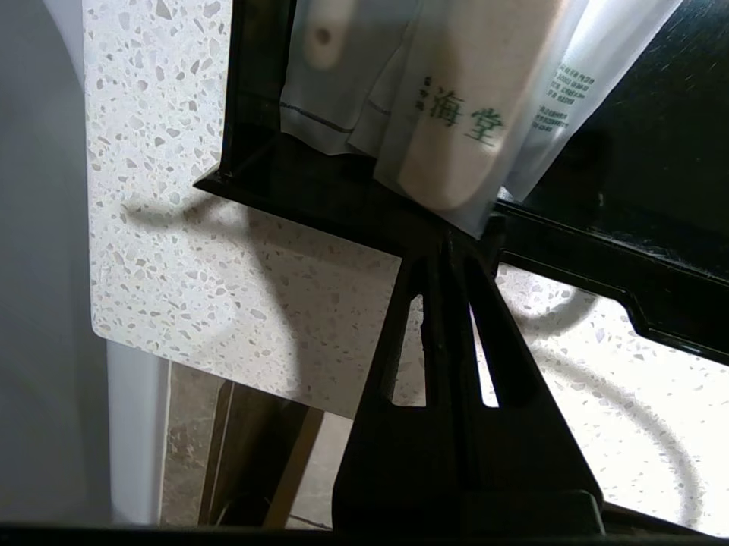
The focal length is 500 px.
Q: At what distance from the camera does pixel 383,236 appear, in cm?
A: As far as I can tell, pixel 383,236 is 13.2 cm from the camera.
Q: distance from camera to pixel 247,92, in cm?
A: The distance from the camera to pixel 247,92 comes out to 12.9 cm.
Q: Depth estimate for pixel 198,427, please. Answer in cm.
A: Pixel 198,427 has a depth from the camera of 68.5 cm.
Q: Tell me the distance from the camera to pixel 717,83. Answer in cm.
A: Pixel 717,83 is at a depth of 13.3 cm.
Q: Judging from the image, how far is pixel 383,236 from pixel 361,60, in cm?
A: From pixel 383,236 to pixel 361,60 it is 5.0 cm.
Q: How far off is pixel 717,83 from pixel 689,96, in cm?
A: The 3D distance between pixel 689,96 and pixel 717,83 comes to 0.8 cm.
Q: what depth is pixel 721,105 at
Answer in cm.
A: The range from the camera to pixel 721,105 is 13.6 cm.
